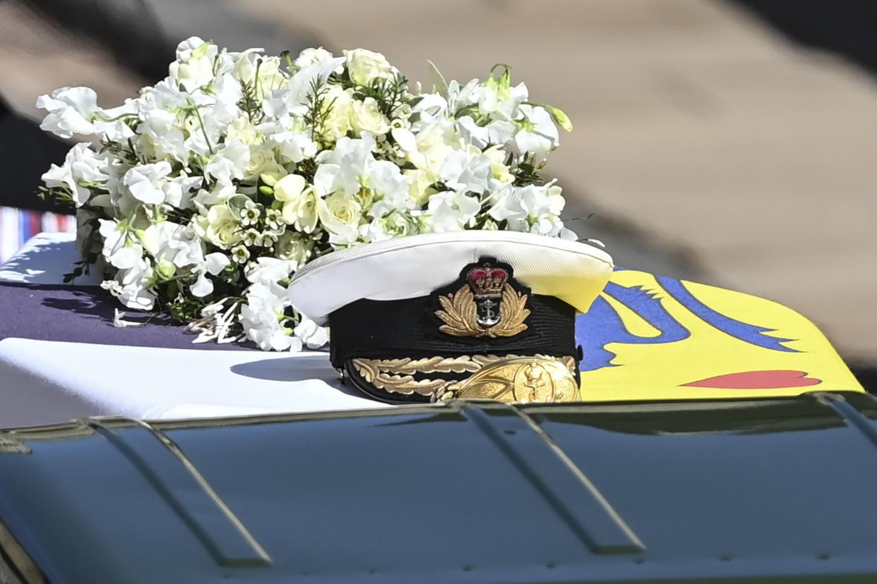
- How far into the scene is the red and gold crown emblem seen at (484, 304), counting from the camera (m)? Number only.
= 1.383
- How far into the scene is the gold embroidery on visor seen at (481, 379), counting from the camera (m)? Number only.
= 1.334
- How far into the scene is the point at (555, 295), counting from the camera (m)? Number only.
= 1.421
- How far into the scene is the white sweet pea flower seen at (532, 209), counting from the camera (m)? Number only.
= 1.531
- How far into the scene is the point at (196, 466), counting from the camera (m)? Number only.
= 0.878
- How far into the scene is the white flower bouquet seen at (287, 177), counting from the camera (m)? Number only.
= 1.524
